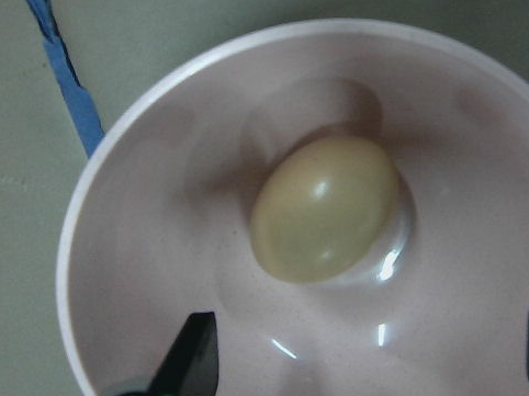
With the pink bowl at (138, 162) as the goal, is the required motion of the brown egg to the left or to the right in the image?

left

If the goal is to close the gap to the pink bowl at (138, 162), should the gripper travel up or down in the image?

up

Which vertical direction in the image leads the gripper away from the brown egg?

down

